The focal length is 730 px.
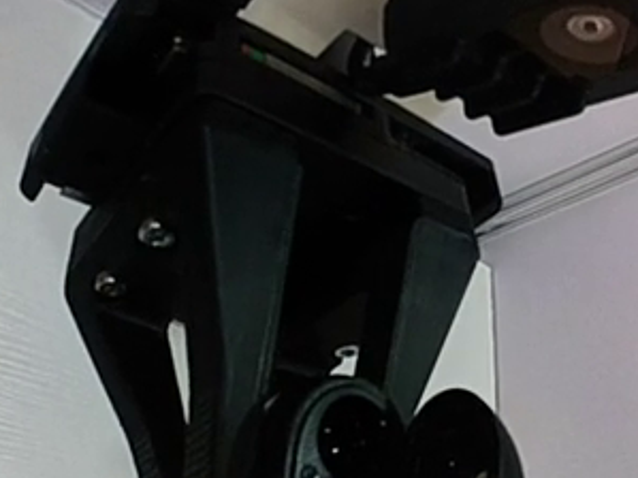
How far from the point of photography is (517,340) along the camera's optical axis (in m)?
0.828

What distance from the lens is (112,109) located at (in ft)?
0.478

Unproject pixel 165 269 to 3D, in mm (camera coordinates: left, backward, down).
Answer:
(31, -145, 6)

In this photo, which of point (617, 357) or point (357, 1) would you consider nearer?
point (357, 1)

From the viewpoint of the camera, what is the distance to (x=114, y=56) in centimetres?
13.9

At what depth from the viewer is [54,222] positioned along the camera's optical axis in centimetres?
50.3

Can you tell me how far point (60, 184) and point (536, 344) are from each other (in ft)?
2.381

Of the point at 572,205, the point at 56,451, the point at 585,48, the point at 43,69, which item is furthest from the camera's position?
the point at 572,205

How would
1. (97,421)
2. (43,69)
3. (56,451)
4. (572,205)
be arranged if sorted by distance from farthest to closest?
(572,205), (43,69), (97,421), (56,451)

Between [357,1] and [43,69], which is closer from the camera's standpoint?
[357,1]

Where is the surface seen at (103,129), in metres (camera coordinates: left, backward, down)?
(0.046, -0.149, -0.023)

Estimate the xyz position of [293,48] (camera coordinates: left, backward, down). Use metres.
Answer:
(0.005, -0.149, -0.040)

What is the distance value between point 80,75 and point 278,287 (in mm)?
65

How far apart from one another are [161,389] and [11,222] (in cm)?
38.7

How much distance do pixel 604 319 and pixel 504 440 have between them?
70.6 cm

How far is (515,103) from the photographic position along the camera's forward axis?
11.8 centimetres

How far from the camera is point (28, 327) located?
460mm

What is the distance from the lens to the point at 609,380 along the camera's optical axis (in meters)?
0.715

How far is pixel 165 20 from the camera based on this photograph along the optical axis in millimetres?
137

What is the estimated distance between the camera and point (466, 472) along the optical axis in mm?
106

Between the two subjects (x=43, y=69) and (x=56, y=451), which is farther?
(x=43, y=69)

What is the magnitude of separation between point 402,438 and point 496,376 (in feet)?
2.453

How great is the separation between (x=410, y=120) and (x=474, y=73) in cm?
5.1
